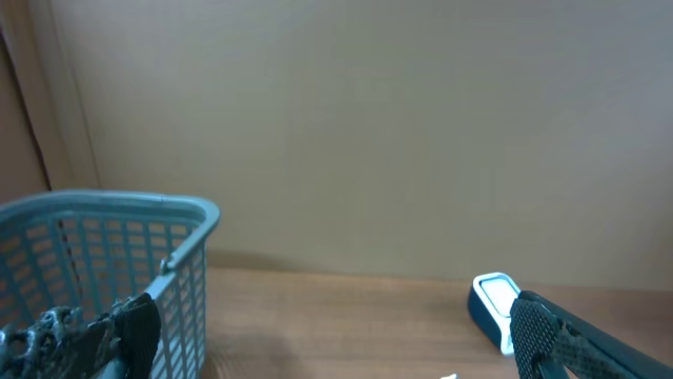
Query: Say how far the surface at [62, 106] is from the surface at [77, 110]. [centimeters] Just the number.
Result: 2.7
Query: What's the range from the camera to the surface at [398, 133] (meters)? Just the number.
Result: 0.663
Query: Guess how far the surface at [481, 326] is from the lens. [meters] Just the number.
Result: 0.649
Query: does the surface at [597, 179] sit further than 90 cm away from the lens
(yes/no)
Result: no
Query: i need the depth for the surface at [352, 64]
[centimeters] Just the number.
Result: 61.7
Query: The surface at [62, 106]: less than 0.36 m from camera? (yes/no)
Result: no
